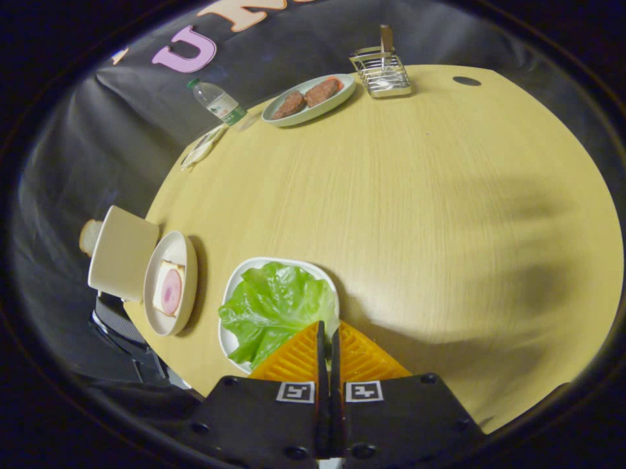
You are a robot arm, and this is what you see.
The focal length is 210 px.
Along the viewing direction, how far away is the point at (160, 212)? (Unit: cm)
about 54.8 centimeters
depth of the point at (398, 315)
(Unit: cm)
about 15.3 centimeters
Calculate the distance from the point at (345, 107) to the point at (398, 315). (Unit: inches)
about 14.8 inches
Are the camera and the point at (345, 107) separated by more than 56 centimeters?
nope
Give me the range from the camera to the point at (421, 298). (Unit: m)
about 0.151 meters
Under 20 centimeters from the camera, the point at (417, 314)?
yep
